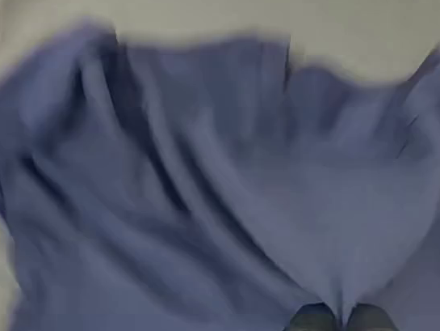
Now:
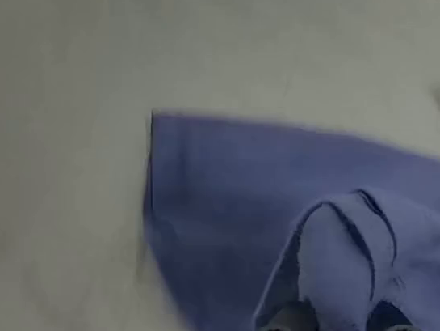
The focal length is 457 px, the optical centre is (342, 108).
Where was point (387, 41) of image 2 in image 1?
out of view
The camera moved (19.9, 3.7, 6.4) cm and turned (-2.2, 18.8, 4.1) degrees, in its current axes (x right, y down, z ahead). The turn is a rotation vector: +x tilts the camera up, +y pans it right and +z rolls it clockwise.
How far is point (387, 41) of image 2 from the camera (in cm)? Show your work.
In image 1: out of view, so can't triangulate
Estimated depth: about 40.2 cm
